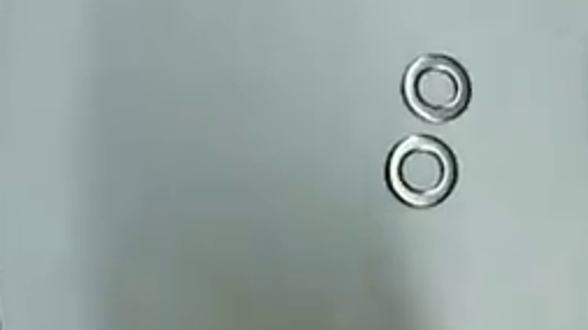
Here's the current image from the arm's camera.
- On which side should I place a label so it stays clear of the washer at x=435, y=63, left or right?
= left
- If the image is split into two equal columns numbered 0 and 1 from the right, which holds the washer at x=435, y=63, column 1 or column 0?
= column 0
